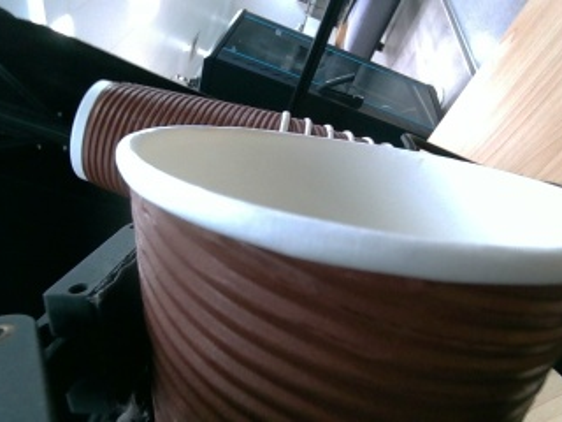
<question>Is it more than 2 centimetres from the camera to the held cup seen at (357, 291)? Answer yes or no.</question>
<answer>yes</answer>
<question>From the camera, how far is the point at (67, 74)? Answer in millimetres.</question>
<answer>It's roughly 1448 millimetres from the lens.</answer>
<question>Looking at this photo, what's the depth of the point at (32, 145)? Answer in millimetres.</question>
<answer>Looks like 1461 millimetres.</answer>
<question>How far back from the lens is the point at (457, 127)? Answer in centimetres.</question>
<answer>I'd estimate 43.7 centimetres.</answer>
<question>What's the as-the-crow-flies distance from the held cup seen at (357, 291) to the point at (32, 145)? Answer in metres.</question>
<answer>I'd say 1.707 metres.</answer>
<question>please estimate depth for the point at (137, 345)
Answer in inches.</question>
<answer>Estimated at 3.0 inches.</answer>
